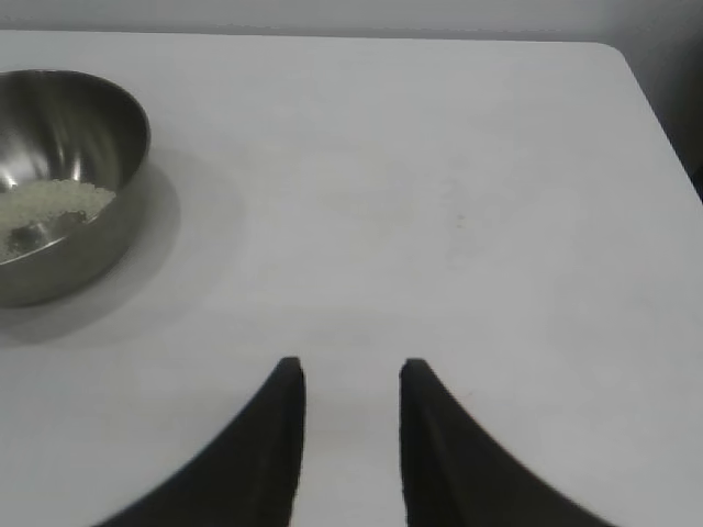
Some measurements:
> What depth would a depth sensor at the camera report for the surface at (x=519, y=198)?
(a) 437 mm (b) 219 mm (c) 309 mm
a
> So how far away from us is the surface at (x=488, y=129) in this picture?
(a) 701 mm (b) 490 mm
b
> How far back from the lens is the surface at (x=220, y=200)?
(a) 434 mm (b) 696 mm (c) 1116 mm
a
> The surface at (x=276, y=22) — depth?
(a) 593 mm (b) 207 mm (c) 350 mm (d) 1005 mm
a
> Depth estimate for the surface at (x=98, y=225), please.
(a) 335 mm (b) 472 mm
a
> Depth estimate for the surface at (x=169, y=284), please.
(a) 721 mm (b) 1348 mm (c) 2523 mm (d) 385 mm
d
